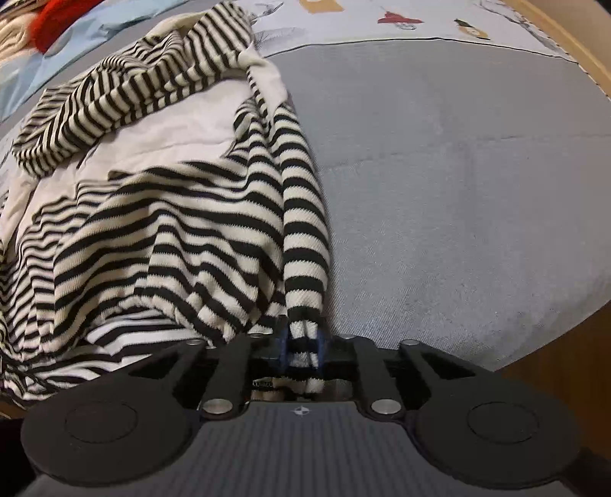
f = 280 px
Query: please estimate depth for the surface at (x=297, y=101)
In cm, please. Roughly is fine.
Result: Its depth is about 25 centimeters.
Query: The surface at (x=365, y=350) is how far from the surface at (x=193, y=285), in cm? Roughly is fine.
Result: My estimate is 13 centimeters.
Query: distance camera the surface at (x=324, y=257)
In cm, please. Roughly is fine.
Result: The surface at (x=324, y=257) sits about 17 centimeters away.
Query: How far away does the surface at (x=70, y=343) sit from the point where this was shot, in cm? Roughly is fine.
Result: Depth: 16 centimeters.
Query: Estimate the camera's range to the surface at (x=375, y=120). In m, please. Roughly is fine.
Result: Approximately 0.23 meters.
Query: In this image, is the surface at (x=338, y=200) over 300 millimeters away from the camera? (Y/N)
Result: N
